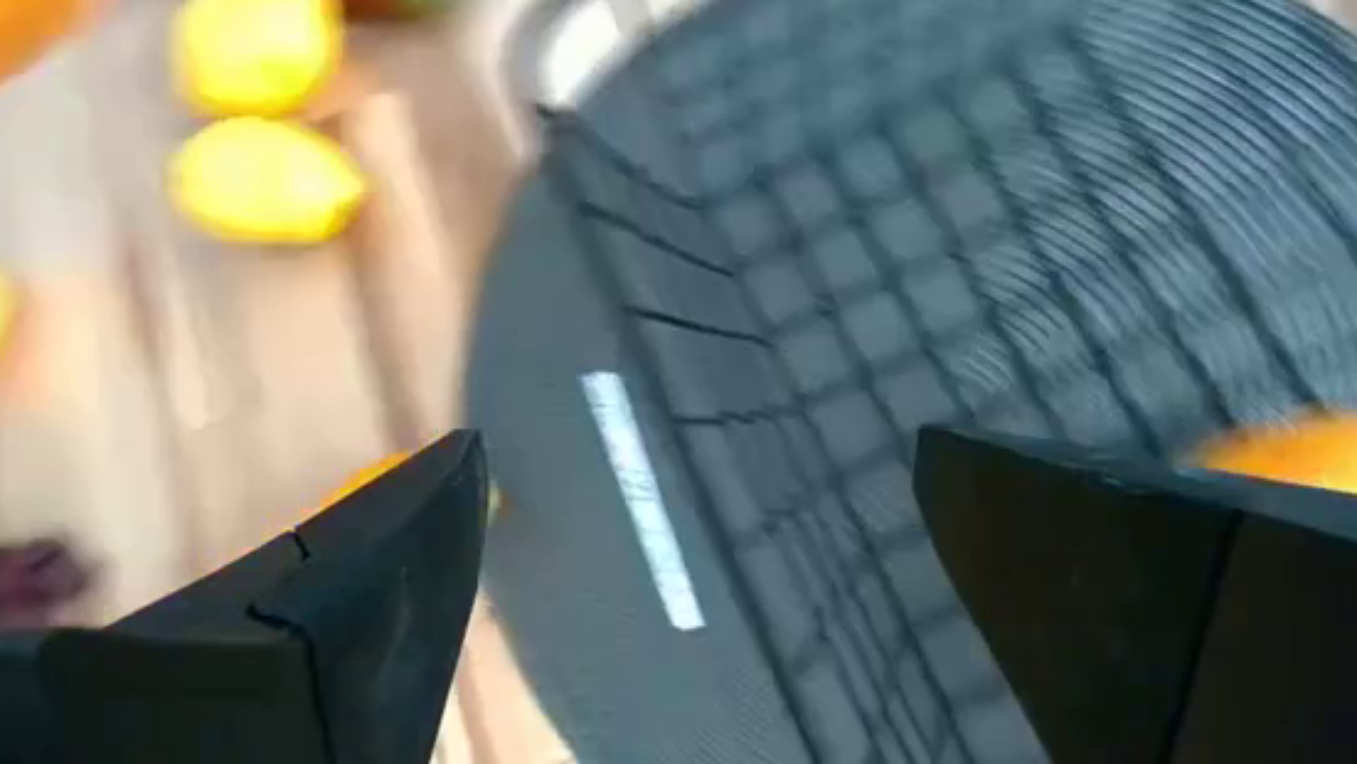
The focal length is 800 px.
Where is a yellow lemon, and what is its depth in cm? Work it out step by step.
Position in the image: (267, 186)
Endpoints: (168, 181), (363, 181)
Size in the image = 363 − 168 = 195 px
Real size ≈ 7.4 cm
Distance = focal length × real size / size in the image = 800 × 7.4 / 195 = 30.4 cm
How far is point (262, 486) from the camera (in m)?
0.33
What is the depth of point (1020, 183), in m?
0.30
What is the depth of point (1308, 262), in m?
0.27
